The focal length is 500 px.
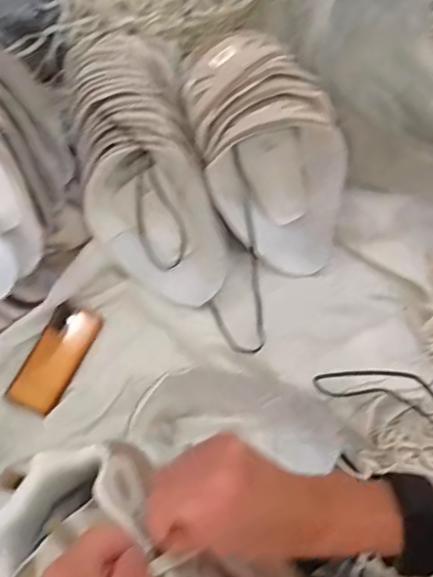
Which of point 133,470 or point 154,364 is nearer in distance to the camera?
point 133,470

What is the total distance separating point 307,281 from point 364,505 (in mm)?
543

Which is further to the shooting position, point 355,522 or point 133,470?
point 133,470

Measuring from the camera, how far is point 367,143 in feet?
2.44

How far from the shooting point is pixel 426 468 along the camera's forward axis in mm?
662

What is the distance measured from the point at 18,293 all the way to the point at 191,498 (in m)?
0.57

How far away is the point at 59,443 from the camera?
0.69 meters

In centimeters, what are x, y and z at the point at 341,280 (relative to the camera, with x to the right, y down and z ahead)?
(20.2, -1.3, 81.2)

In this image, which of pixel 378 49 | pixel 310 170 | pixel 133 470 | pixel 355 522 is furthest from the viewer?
pixel 310 170

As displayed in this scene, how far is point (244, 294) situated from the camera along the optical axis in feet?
2.94

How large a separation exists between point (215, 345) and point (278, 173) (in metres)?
0.28

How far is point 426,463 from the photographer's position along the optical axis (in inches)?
26.24

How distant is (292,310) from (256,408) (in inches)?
7.83

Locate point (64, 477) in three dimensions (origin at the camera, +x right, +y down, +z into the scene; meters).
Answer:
(-0.110, 0.137, 0.369)

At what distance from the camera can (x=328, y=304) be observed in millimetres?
785

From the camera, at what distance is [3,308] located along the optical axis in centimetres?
74.9

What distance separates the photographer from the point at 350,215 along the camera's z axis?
76.2cm

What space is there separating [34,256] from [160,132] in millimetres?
248

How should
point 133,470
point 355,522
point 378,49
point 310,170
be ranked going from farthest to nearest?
point 310,170
point 378,49
point 133,470
point 355,522

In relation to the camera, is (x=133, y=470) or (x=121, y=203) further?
(x=121, y=203)

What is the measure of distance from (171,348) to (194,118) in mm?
337

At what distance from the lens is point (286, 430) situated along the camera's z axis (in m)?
0.62

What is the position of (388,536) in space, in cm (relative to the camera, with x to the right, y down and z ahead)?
(9.8, 14.1, 28.5)
